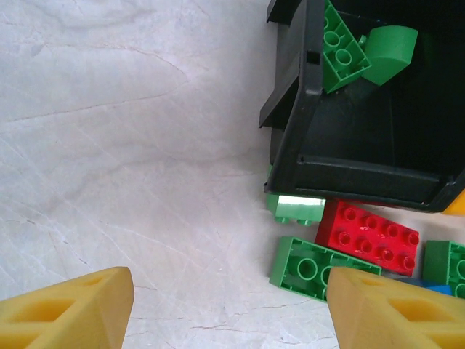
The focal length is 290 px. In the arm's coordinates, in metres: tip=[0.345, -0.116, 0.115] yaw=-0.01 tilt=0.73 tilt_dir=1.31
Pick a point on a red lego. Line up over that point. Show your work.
Red lego: at (351, 230)
Spot straight below the gripper: (198, 266)
Error right in the image ~ 0.098 m
Error up in the image ~ 0.021 m
Image right, in the arm's axes = (cos(yaw), sin(yaw)) = (cos(-0.01), sin(-0.01)) = (1.000, -0.010)
Image up, in the arm's axes = (-sin(yaw), cos(yaw)) = (0.010, 1.000)
Move = error right * image right + error up * image up = 0.098 * (1.000, -0.010) + 0.021 * (0.010, 1.000) = (0.098, 0.020) m
Goal = tip + move = (0.345, -0.116) + (0.098, 0.020) = (0.443, -0.096) m
Length of the move = sqrt(0.098**2 + 0.020**2) = 0.100 m
Already lined up (within 0.02 m)? 0.100 >= 0.02, so no
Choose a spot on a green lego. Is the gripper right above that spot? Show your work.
Green lego: at (302, 265)
Spot straight below the gripper: (198, 266)
Error right in the image ~ 0.065 m
Error up in the image ~ 0.000 m
Image right, in the arm's axes = (cos(yaw), sin(yaw)) = (cos(-0.01), sin(-0.01)) = (1.000, -0.010)
Image up, in the arm's axes = (-sin(yaw), cos(yaw)) = (0.010, 1.000)
Move = error right * image right + error up * image up = 0.065 * (1.000, -0.010) + 0.000 * (0.010, 1.000) = (0.065, -0.001) m
Goal = tip + move = (0.345, -0.116) + (0.065, -0.001) = (0.410, -0.117) m
Length of the move = sqrt(0.065**2 + (-0.001)**2) = 0.065 m
Lined up (within 0.02 m)? 0.065 >= 0.02, so no
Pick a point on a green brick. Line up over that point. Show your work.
Green brick: at (346, 62)
Spot straight below the gripper: (198, 266)
Error right in the image ~ 0.103 m
Error up in the image ~ 0.142 m
Image right, in the arm's axes = (cos(yaw), sin(yaw)) = (cos(-0.01), sin(-0.01)) = (1.000, -0.010)
Image up, in the arm's axes = (-sin(yaw), cos(yaw)) = (0.010, 1.000)
Move = error right * image right + error up * image up = 0.103 * (1.000, -0.010) + 0.142 * (0.010, 1.000) = (0.104, 0.141) m
Goal = tip + move = (0.345, -0.116) + (0.104, 0.141) = (0.449, 0.025) m
Length of the move = sqrt(0.104**2 + 0.141**2) = 0.175 m
Already lined up (within 0.02 m)? 0.175 >= 0.02, so no
